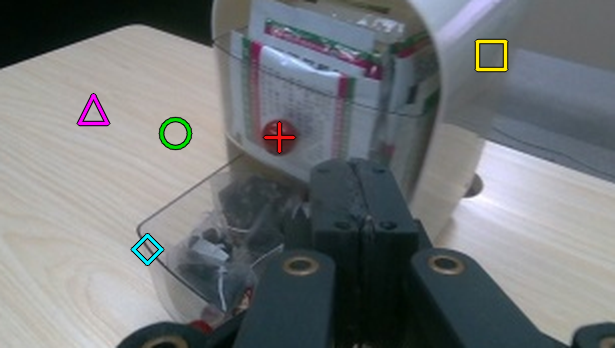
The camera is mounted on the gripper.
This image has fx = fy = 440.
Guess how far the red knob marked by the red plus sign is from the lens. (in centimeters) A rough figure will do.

20 centimeters

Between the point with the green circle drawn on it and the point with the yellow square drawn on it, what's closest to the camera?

the point with the yellow square drawn on it

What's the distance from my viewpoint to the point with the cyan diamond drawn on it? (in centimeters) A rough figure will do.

22 centimeters

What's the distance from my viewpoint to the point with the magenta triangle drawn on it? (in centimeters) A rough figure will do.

47 centimeters

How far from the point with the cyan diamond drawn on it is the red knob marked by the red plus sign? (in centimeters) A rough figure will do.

9 centimeters

